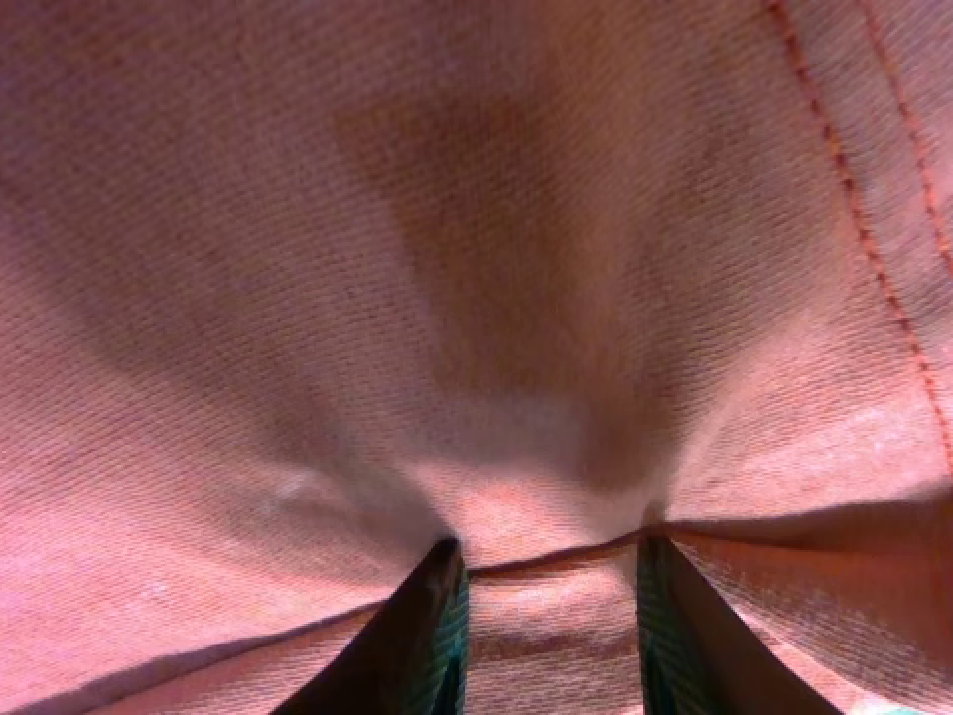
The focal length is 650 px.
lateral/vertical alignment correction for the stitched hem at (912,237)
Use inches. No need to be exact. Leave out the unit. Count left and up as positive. (-2, +2)
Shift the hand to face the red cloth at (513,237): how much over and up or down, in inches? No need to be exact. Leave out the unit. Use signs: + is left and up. (+0, +2)
